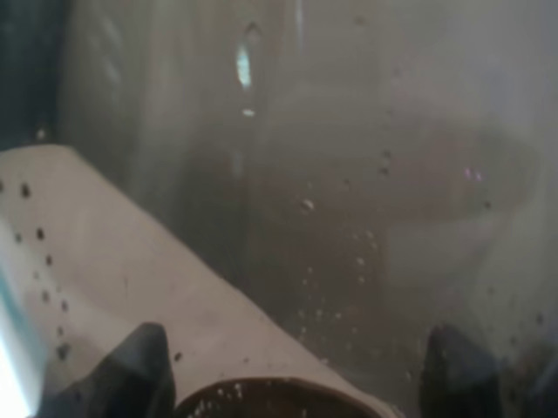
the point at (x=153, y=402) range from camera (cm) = 10.4
